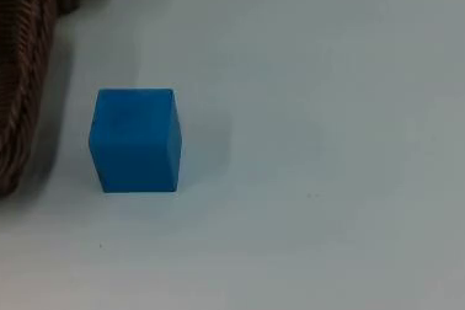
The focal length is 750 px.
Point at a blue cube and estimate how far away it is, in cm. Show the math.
Location: (135, 140)
Edge pixels: (135, 89), (135, 192)
Span in pixels = 192 − 89 = 103 px
True span ≈ 6.8 cm
Distance from the camera = focal length × true span / span in pixels = 750 × 6.8 / 103 = 49.5 cm
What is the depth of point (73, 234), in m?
0.48
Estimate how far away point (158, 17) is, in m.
0.62
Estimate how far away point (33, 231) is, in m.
0.48
